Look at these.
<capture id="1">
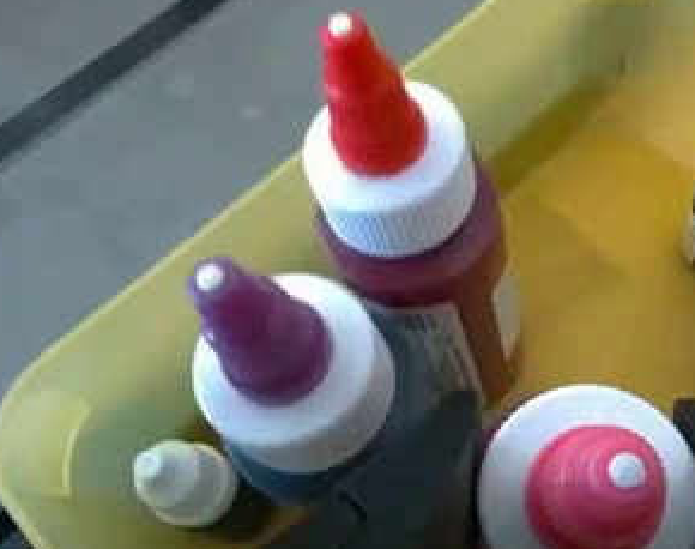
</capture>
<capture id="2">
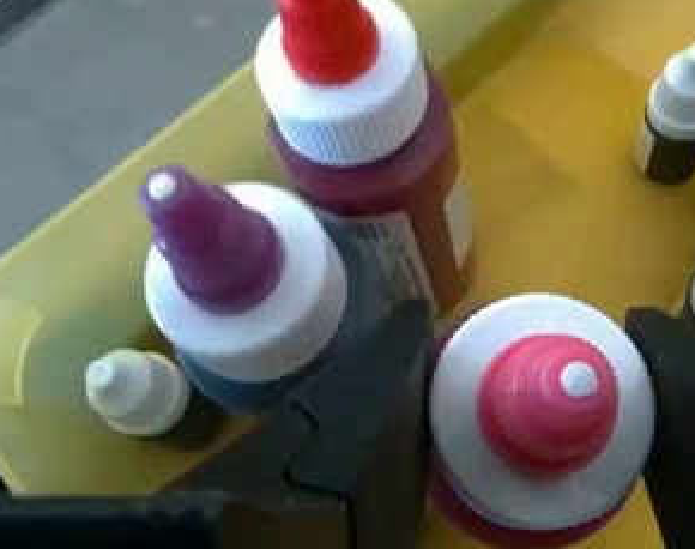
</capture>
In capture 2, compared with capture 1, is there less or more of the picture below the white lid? More
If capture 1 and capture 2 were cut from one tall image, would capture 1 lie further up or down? Up
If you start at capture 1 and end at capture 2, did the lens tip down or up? Down
